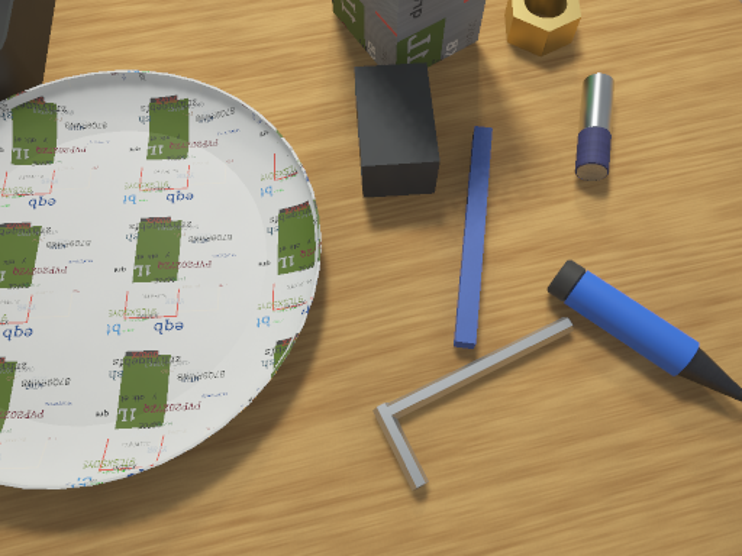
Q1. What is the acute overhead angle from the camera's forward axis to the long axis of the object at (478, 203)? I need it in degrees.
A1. about 9°

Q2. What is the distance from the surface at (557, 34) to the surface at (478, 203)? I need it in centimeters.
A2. about 9.9 cm

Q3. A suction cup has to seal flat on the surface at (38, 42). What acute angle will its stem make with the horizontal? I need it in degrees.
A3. about 0°

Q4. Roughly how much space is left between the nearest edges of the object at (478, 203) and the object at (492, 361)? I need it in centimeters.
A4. about 0.5 cm

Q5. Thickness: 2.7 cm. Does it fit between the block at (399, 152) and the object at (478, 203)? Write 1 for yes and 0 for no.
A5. 0

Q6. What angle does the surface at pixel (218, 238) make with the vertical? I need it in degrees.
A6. about 90°

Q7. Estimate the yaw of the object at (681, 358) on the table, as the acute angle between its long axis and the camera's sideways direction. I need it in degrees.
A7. about 38°

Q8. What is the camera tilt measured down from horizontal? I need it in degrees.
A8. about 66°

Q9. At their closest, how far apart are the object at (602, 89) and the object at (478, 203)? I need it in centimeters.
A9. about 3.7 cm

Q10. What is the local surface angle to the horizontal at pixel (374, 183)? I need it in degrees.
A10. about 90°

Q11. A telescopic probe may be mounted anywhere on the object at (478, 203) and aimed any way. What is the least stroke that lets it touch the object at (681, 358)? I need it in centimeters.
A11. about 2.7 cm

